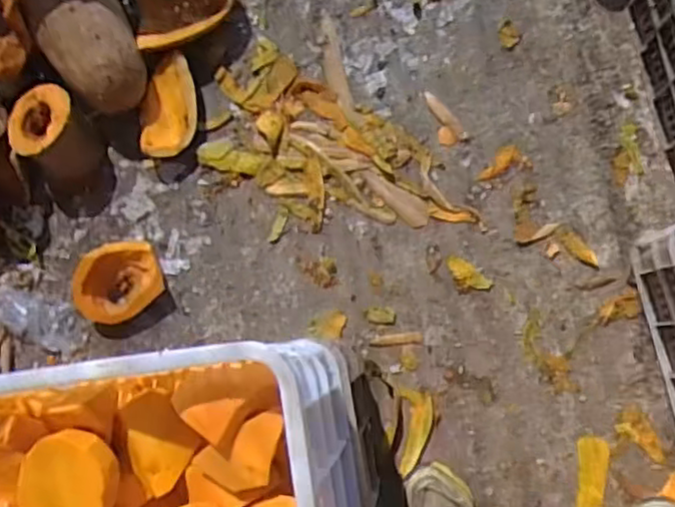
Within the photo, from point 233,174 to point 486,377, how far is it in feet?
1.67

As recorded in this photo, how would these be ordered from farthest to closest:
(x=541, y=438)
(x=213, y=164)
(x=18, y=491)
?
(x=213, y=164)
(x=541, y=438)
(x=18, y=491)

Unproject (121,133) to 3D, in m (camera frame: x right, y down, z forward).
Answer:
(-0.350, -0.194, 1.099)

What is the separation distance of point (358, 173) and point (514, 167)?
241 millimetres

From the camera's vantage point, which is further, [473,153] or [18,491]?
[473,153]

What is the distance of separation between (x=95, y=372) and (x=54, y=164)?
2.125 feet

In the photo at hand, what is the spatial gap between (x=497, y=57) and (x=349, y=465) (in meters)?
0.67

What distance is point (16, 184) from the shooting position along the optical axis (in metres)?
1.08

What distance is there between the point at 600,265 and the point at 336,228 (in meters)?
0.40

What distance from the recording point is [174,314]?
3.583 feet

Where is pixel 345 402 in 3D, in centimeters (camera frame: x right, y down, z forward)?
(0.9, 16.9, 77.1)

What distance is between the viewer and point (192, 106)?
1.09 metres

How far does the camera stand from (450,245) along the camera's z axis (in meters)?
1.04

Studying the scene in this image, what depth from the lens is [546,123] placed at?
1.05 meters

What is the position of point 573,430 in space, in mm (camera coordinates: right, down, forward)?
(347, 260, 999)

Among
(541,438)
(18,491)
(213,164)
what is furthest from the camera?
(213,164)

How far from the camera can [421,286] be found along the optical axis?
104.2 centimetres

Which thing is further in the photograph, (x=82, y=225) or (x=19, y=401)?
(x=82, y=225)

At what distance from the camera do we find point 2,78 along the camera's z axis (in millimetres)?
1079

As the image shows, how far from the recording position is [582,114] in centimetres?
104.4

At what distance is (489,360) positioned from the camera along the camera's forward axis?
3.335 ft

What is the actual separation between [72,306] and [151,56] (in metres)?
0.42

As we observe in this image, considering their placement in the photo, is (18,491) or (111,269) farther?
(111,269)
